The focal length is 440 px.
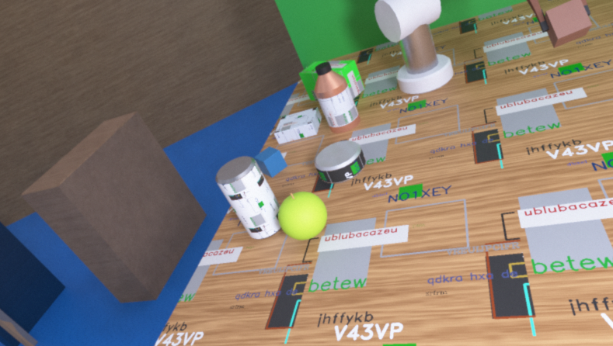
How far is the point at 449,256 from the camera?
53.1 cm

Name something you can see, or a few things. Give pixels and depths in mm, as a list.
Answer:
- bottle [336,99]: 850 mm
- can [340,161]: 734 mm
- box [298,126]: 926 mm
- cube [270,161]: 842 mm

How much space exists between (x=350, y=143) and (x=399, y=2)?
279 mm

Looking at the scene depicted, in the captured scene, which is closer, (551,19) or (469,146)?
(551,19)

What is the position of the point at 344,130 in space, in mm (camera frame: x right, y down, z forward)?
(76, -85, 886)

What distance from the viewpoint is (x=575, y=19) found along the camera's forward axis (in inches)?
20.58

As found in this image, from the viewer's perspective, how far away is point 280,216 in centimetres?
64.1

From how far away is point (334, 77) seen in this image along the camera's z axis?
2.768 feet

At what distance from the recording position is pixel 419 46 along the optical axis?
2.809 feet

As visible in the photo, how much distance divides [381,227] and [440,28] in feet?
2.40

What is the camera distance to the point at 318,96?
2.823 feet

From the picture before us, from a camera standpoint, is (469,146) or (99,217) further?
(99,217)

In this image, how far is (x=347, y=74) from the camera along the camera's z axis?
97.3 centimetres

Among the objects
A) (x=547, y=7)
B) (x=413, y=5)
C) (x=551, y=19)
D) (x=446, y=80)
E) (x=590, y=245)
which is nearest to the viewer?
(x=590, y=245)

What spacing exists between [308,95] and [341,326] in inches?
28.13

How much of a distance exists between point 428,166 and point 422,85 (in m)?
0.25

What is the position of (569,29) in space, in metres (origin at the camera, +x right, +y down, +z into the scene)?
(0.315, -0.172, 0.525)

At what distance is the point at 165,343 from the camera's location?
0.60 metres
